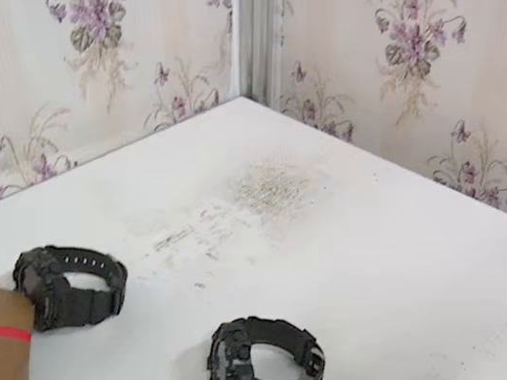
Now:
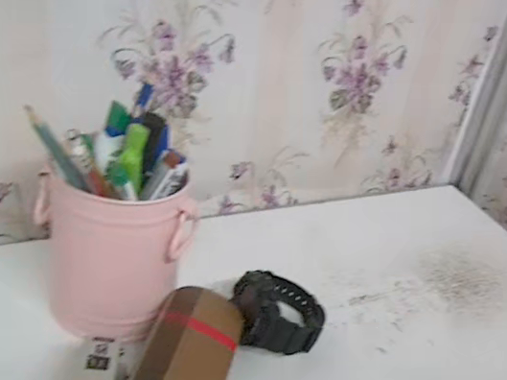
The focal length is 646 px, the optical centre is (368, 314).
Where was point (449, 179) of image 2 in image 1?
[239, 91]
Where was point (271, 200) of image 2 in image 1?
[46, 170]
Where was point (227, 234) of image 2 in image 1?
[2, 221]
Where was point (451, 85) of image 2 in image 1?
out of view
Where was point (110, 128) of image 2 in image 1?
out of view
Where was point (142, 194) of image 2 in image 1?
out of view
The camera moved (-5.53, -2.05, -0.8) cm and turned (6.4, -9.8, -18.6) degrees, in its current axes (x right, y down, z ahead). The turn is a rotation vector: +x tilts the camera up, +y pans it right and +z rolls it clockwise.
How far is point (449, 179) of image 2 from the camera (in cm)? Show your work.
Same point in image 1: (239, 91)
Lens distortion: small, but non-square pixels can throw off triangulation
Estimated depth ≈ 91.0 cm
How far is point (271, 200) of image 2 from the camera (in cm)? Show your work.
Same point in image 1: (46, 170)
Lens distortion: small, but non-square pixels can throw off triangulation
Estimated depth ≈ 73.2 cm
